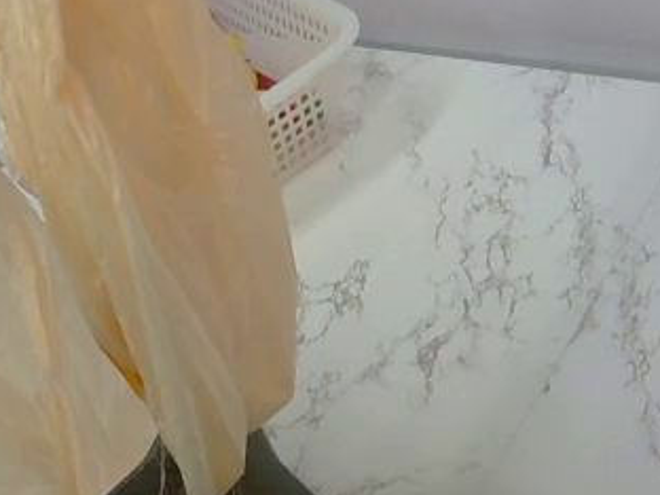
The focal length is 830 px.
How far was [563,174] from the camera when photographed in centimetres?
59.7

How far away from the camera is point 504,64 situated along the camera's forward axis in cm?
69.7

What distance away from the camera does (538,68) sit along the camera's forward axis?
0.680m

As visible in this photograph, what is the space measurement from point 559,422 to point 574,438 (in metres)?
0.013

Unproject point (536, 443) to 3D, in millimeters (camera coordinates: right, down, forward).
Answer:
(112, 108, 465)

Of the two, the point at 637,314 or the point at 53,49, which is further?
the point at 637,314

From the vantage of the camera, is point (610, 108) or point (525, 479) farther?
point (610, 108)

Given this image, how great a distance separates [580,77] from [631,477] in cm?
33.3

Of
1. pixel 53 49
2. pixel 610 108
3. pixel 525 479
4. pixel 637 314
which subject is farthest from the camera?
pixel 610 108

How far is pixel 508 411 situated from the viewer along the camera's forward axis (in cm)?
48.3

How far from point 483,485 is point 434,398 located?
0.209 ft

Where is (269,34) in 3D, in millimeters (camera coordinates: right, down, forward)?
(-53, -182, 720)

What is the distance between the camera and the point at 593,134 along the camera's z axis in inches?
24.29

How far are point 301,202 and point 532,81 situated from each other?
0.201 m

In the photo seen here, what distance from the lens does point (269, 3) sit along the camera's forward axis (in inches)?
27.44

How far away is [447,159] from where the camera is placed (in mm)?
640

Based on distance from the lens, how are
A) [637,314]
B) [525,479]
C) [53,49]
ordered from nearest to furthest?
[53,49] < [525,479] < [637,314]

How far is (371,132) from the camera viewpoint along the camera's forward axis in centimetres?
68.7

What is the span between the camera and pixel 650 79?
0.644 metres

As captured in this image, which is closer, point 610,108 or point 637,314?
point 637,314

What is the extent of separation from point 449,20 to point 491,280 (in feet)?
0.914

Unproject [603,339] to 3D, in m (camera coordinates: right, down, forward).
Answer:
(0.157, 0.054, 0.500)

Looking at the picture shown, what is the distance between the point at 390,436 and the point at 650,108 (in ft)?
1.008
